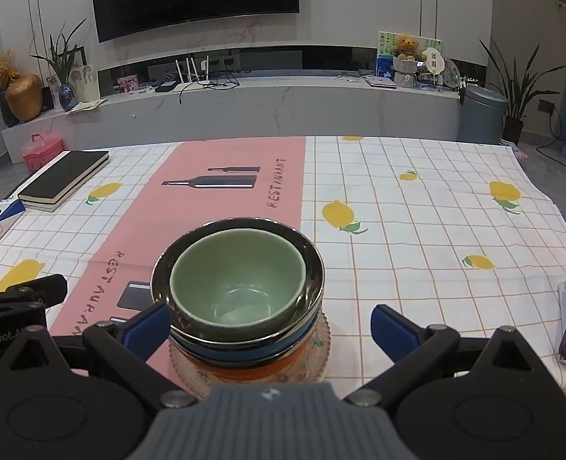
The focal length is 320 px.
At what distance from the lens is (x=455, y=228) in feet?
1.507

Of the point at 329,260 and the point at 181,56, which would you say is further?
the point at 181,56

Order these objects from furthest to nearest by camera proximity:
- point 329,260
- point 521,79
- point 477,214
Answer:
point 521,79 → point 477,214 → point 329,260

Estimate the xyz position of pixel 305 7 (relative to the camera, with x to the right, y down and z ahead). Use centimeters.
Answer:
(13.5, -122.4, 145.6)

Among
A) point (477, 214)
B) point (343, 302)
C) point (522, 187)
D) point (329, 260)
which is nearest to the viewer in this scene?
point (343, 302)

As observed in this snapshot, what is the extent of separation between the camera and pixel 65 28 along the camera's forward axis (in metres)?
1.445

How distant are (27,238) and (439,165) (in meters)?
0.857

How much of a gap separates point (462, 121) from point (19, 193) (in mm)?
1858

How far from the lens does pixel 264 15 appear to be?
1.495m

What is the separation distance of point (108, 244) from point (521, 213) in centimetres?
73.2

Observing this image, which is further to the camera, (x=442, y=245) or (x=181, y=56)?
(x=181, y=56)

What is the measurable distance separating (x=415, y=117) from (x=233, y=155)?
4.266ft

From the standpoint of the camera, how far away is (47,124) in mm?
1690

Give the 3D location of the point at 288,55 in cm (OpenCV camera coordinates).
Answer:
(3.9, -102.2, 167.9)

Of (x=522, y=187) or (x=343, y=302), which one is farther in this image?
(x=522, y=187)

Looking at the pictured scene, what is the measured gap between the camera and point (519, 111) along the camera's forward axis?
4.897ft

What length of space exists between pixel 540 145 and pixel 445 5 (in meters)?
1.250

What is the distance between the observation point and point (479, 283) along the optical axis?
1.211 feet

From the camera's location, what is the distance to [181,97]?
159.6 cm

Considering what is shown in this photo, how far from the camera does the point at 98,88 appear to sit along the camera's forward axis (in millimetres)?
1714

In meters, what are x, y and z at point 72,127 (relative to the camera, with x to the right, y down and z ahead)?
(-1.385, -0.683, 1.707)

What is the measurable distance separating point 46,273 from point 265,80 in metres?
1.557

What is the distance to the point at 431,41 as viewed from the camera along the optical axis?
147.5 centimetres
